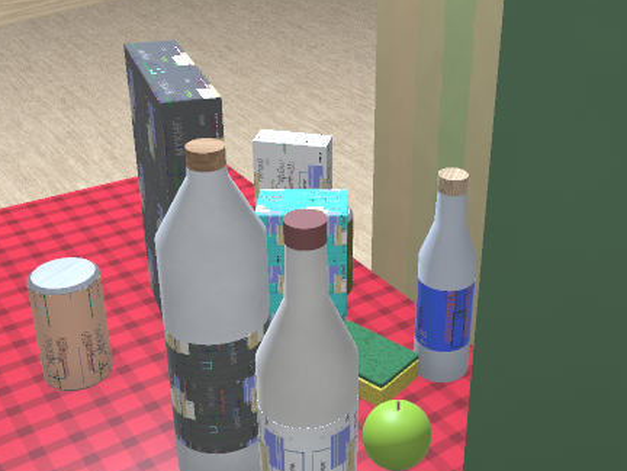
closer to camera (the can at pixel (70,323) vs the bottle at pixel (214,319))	The bottle.
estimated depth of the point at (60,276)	0.87 meters.
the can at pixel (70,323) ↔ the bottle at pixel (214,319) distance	0.23 meters.
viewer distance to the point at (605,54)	0.24 meters.
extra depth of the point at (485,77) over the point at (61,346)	0.41 meters.
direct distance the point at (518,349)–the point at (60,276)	0.65 meters.
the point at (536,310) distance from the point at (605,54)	0.09 meters.
